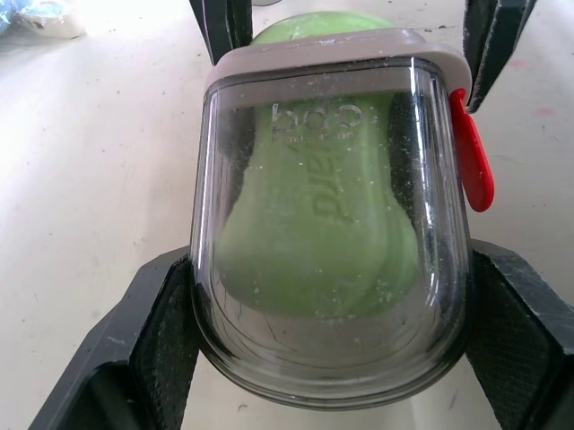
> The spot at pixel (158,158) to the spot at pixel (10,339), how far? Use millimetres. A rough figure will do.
Roughly 89 mm
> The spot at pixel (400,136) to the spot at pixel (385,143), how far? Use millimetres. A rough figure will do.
Roughly 4 mm
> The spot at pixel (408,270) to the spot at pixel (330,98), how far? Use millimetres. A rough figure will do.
Roughly 42 mm
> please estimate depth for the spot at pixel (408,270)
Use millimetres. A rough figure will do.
Roughly 69 mm
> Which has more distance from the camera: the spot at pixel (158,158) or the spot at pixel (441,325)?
The spot at pixel (158,158)
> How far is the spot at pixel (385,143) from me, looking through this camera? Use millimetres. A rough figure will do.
Roughly 76 mm
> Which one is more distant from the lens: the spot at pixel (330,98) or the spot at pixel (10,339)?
The spot at pixel (10,339)
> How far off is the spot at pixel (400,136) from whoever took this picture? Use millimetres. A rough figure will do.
Roughly 76 mm
